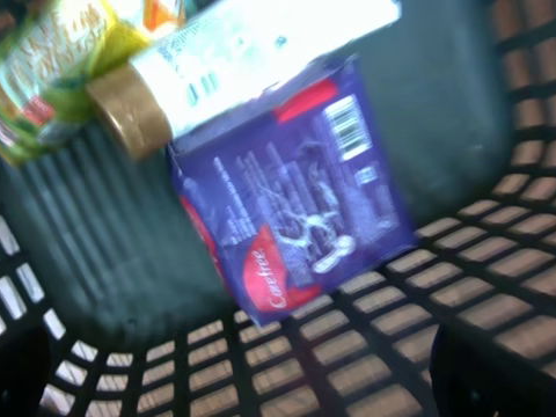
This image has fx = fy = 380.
What's the straight-line gap from fingertip to the purple pack near column 293, row 203?
[a] 24.4cm [b] 12.8cm
b
The green packet near column 22, row 97 sits on which side of the fingers, left or right?
[a] left [b] right
a
Tell me whether the green packet near column 22, row 97 is above or below the gripper axis in the wrist view, and how far.
[a] up by 3.9cm [b] down by 3.9cm
a
How far does the TCP still need to travel forward to reach the level of the green packet near column 22, row 97?
[a] 30.2cm [b] 13.0cm [c] 8.6cm [d] 19.8cm
b
